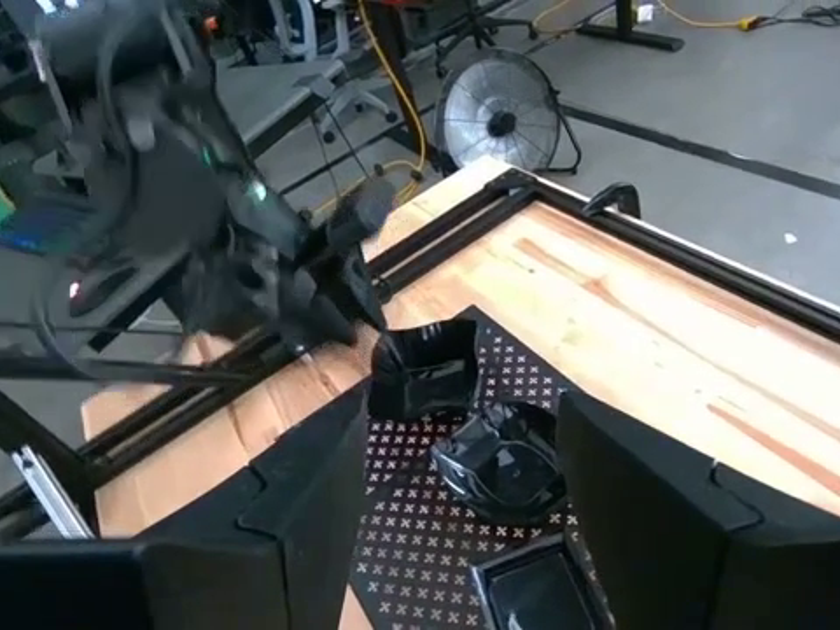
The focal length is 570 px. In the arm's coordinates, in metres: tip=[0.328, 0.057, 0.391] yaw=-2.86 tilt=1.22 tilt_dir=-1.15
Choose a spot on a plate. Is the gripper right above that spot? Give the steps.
Plate: pixel (424, 357)
Going straight down, the gripper lands: below the picture
Gap right in the picture ~ -0.101 m
Gap up in the picture ~ 0.271 m
Picture right, in the arm's axes = (cos(yaw), sin(yaw)) = (cos(-2.86), sin(-2.86)) = (-0.961, -0.278)
Picture up, in the arm's axes = (-sin(yaw), cos(yaw)) = (0.278, -0.961)
Move = gap right * picture right + gap up * picture up = -0.101 * (-0.961, -0.278) + 0.271 * (0.278, -0.961) = (0.172, -0.232) m
New position = tip + move = (0.328, 0.057) + (0.172, -0.232) = (0.500, -0.175) m
Distance to move = sqrt(0.172**2 + (-0.232)**2) = 0.289 m
Lined up (within 0.02 m)? 0.289 >= 0.02, so no
